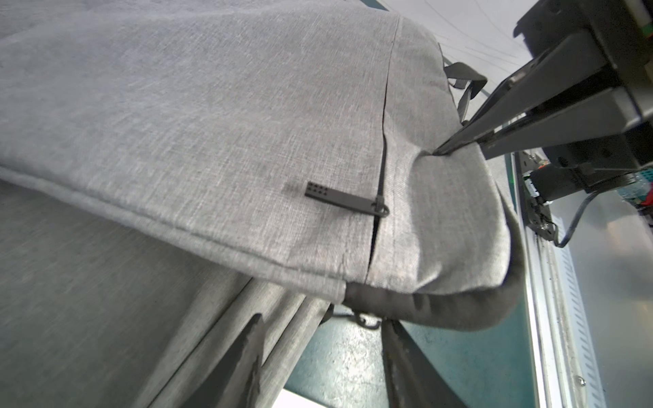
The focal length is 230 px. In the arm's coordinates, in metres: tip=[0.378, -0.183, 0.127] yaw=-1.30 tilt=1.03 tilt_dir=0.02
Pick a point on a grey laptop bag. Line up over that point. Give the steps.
Grey laptop bag: at (211, 123)
Spot straight below the gripper: (288, 330)
Offset right in the picture ≈ -0.062 m
Offset up in the picture ≈ 0.085 m
Picture right, in the arm's axes = (cos(yaw), sin(yaw)) = (cos(-1.30), sin(-1.30)) = (0.267, -0.964)
Picture up, in the arm's axes = (-sin(yaw), cos(yaw)) = (0.964, 0.267)
Move = offset right × picture right + offset up × picture up = -0.062 × (0.267, -0.964) + 0.085 × (0.964, 0.267) = (0.065, 0.082) m
Goal = tip + move = (0.378, -0.183) + (0.065, 0.082) = (0.443, -0.101) m
Length of the move = √(0.065² + 0.082²) = 0.105 m
Lined up before moving (within 0.02 m)? 0.105 ≥ 0.02, so no
